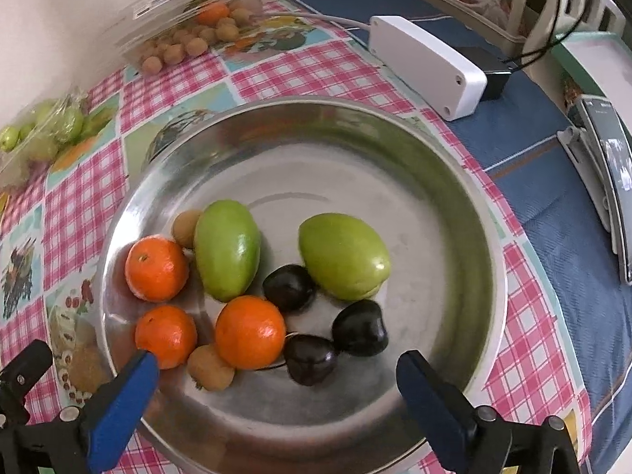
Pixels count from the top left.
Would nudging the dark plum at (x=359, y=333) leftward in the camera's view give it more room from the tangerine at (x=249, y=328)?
No
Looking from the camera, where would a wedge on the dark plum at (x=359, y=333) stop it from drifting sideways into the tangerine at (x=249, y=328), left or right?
Left
